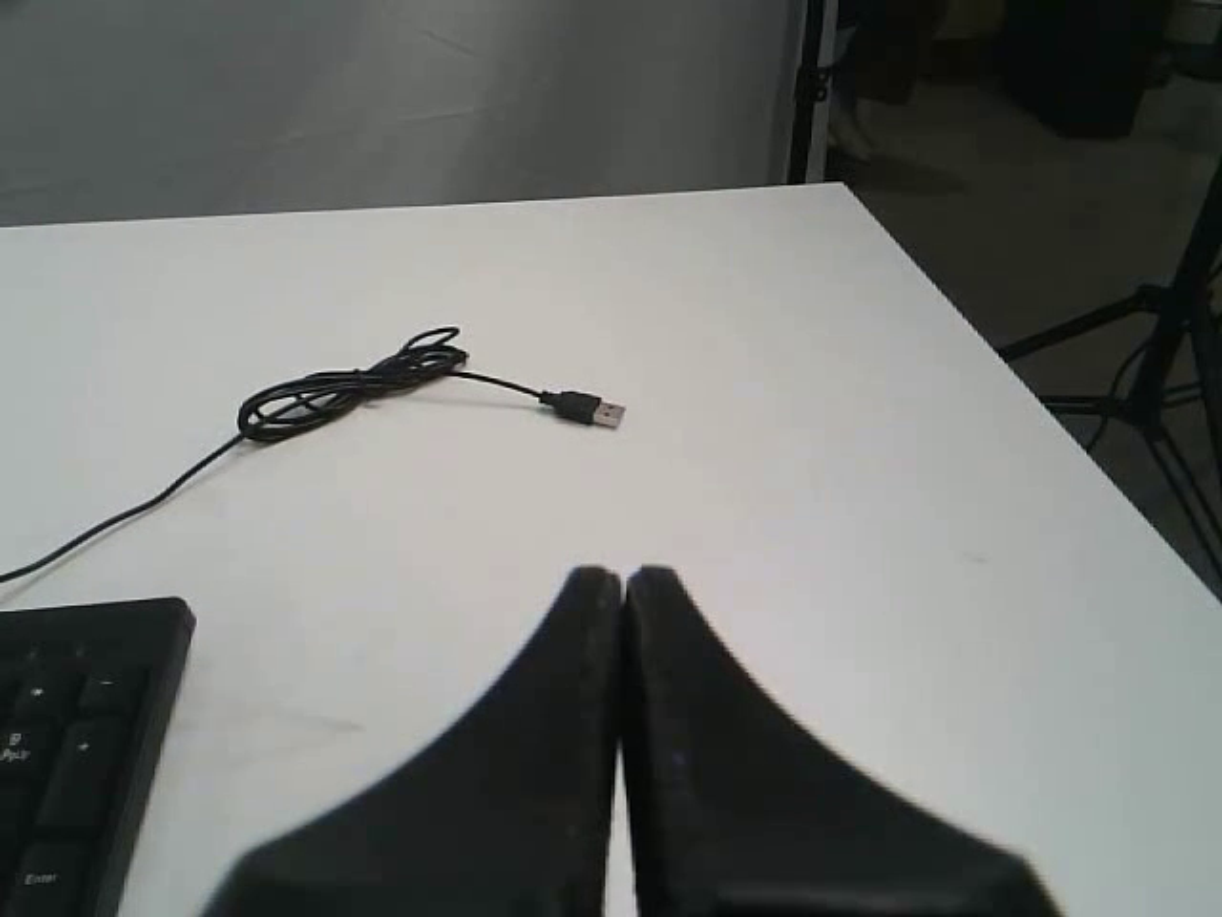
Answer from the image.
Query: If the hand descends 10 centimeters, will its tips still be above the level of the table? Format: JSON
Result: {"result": true}
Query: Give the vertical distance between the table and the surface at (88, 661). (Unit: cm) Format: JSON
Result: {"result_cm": 1.6}
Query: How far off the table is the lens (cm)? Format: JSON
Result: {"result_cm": 26.2}
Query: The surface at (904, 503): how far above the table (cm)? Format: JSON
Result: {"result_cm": 0.0}
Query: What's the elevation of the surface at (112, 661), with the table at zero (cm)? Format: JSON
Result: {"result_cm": 1.6}
